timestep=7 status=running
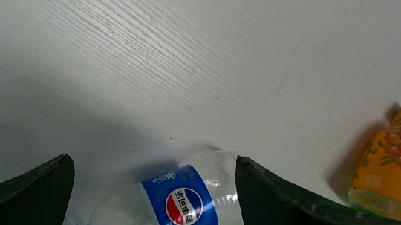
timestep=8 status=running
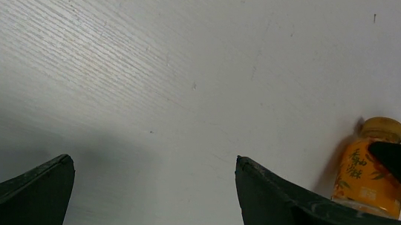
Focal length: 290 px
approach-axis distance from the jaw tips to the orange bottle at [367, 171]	3 inches
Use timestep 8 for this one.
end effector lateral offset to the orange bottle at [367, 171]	right 9 inches
